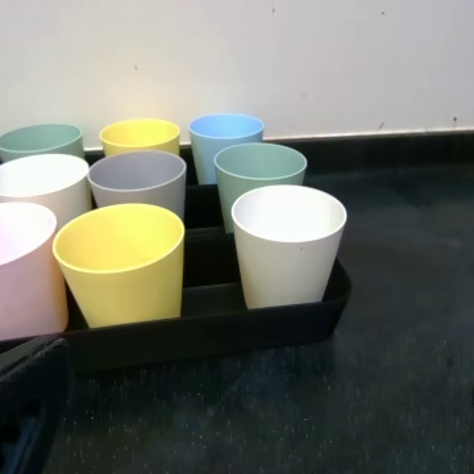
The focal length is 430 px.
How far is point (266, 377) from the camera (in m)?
0.278
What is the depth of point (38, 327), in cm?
26.5
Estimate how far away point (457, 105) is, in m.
0.526
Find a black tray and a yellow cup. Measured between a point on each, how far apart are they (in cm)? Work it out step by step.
Black tray: at (216, 328), depth: about 27.3 cm
Yellow cup: at (117, 248), depth: about 29.5 cm
Gap in the image plane: about 8.6 cm
Depth gap = 29.5 - 27.3 = 2.2 cm
Total distance = sqrt(gap in the image plane^2 + depth gap^2) = sqrt(8.6^2 + 2.2^2) = 8.9 cm
